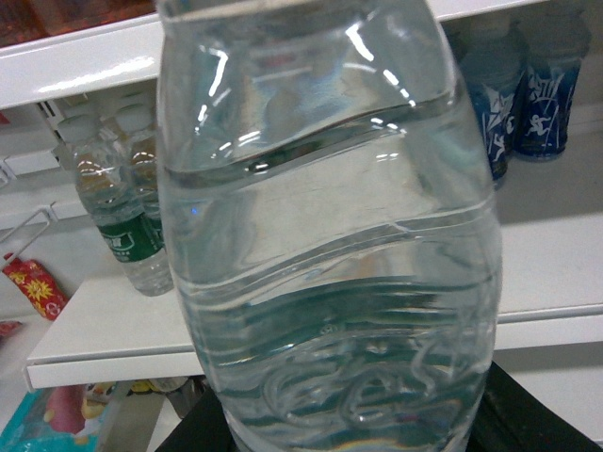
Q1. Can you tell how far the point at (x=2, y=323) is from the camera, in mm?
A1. roughly 817 mm

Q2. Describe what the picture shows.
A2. A clear plastic bottle of liquid is held up close to the camera in front of white store shelves with a few other bottles and some colourful packages on them.

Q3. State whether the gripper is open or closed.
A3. The gripper is open, with its dark fingers apart around the base of the bottle.

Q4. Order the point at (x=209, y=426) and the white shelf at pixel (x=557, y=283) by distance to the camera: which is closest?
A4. the point at (x=209, y=426)

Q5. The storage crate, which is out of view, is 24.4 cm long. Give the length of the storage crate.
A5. 24.4 cm

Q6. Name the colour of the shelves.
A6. The shelves are white.

